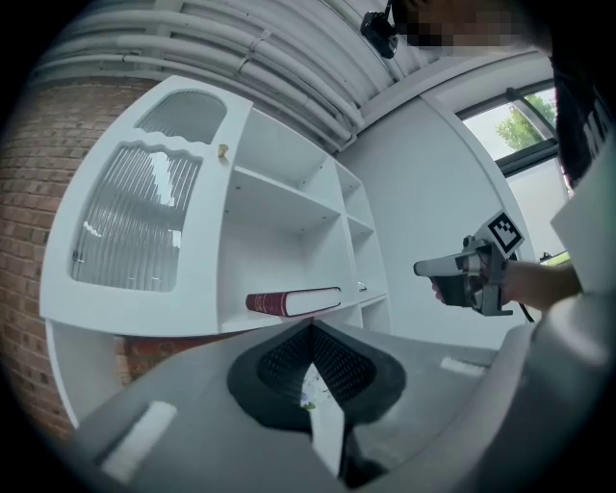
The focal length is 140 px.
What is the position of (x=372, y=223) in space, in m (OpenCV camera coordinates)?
(0.327, -0.121, 0.712)

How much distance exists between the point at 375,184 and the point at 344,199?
391 millimetres

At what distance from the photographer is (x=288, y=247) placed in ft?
1.99

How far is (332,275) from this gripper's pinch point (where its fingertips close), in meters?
0.42

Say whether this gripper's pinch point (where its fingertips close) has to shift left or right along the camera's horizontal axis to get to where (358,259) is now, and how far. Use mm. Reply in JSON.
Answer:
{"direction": "right", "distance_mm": 253}

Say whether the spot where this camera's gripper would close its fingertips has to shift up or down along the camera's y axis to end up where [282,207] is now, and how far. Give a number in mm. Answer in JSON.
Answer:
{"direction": "up", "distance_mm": 177}

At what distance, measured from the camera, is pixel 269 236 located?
557 millimetres

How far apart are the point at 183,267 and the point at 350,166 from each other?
56.08 inches

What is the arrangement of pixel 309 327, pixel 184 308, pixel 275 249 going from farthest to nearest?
1. pixel 275 249
2. pixel 184 308
3. pixel 309 327

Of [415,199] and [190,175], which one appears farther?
[415,199]

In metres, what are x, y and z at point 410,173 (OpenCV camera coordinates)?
(0.699, -0.506, 0.818)

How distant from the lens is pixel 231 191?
335 millimetres

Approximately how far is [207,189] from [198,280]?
0.15m

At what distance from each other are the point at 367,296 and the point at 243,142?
76.3 centimetres

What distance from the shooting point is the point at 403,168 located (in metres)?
0.85

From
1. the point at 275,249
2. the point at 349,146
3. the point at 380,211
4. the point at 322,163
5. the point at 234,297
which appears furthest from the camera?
the point at 349,146

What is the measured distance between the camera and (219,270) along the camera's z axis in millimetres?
405

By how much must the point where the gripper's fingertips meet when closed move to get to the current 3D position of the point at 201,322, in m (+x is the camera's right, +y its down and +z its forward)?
(-0.153, 0.048, 0.047)

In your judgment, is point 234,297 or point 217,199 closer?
point 217,199

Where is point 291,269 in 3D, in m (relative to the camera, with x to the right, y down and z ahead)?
(-0.072, 0.090, 0.586)

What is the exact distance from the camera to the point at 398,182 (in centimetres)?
87.9

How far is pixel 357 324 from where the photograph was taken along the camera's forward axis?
0.43m

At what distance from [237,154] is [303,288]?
63.9 centimetres

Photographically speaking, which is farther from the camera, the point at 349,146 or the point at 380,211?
the point at 349,146

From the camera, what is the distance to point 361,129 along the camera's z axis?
1.00 metres

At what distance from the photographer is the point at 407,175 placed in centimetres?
83.3

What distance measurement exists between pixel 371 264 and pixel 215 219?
0.68m
